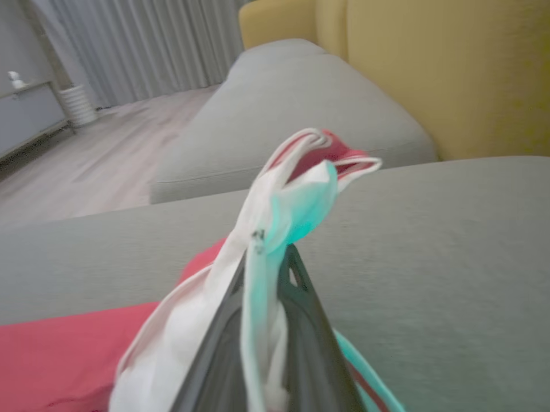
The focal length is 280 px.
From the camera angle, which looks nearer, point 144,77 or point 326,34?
point 326,34

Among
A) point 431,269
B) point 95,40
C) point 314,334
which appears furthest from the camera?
point 95,40

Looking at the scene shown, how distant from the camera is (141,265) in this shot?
0.835 ft

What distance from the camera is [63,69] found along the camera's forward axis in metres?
2.822

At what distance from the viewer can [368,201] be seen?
290 millimetres

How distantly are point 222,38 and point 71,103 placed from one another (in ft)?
5.595

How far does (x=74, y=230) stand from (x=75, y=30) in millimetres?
3989

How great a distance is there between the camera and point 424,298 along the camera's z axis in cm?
18.1

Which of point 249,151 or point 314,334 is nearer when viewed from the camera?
point 314,334

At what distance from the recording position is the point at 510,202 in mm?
257

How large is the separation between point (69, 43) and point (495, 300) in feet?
14.401

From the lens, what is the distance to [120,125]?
264.1 centimetres

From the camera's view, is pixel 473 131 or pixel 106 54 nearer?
pixel 473 131

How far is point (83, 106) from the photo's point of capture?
286.9 centimetres

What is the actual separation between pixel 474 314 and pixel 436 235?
76 millimetres

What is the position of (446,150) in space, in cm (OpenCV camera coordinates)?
(32.3, -10.5, 54.6)

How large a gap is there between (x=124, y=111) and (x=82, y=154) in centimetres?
130.4

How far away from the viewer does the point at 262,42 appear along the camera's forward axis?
251.9 cm

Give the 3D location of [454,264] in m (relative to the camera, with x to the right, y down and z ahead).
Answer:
(0.129, 0.042, 0.202)

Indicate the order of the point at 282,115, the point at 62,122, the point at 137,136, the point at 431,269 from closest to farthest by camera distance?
the point at 431,269 → the point at 282,115 → the point at 137,136 → the point at 62,122

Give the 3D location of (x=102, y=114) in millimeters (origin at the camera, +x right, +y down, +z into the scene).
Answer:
(-1999, -1067, 3283)

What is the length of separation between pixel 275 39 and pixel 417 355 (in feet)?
9.073

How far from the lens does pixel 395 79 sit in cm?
76.5
